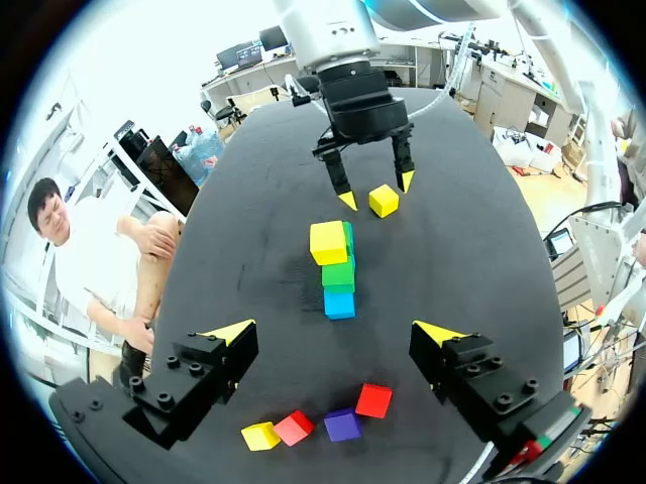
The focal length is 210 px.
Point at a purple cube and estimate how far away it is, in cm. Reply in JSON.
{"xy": [341, 422], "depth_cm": 15.6}
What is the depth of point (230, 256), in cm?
31.0
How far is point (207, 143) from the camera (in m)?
1.53
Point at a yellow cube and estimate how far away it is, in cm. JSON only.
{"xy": [385, 201], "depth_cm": 28.0}
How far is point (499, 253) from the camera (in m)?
0.24
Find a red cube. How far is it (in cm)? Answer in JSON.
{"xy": [373, 403], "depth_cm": 16.2}
